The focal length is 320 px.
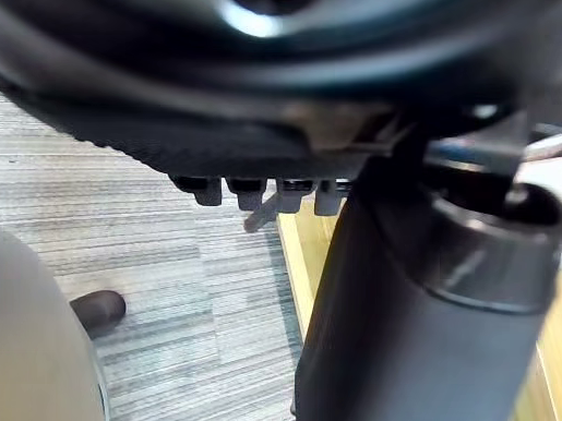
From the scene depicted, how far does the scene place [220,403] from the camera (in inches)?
20.12

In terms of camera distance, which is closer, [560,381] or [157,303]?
[560,381]

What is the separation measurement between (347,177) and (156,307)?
519 millimetres

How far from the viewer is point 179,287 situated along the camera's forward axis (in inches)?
21.01

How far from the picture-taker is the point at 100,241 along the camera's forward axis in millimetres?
501

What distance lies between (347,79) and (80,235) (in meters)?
0.55

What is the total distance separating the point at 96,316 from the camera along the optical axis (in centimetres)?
45.4

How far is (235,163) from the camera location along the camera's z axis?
0.06m

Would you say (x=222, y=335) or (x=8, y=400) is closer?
(x=8, y=400)

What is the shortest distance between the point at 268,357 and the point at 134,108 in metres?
0.59

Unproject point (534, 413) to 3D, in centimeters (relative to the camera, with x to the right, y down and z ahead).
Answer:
(19.0, 15.2, 22.9)

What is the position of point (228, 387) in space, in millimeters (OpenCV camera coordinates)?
(-90, 300, 522)

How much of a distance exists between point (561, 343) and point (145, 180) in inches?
22.16

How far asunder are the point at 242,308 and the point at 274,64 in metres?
0.56

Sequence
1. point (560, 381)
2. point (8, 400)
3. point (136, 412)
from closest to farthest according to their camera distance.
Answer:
point (8, 400), point (560, 381), point (136, 412)

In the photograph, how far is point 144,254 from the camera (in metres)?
0.52

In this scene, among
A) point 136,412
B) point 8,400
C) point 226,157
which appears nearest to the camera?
point 226,157

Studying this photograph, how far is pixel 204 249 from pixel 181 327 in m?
0.14

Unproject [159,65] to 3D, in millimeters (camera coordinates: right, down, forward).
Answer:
(-15, -18, 43)

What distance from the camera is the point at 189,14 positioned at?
4.1 cm

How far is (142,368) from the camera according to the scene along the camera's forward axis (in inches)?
18.85

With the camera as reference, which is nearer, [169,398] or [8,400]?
[8,400]

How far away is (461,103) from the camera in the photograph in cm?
4.7
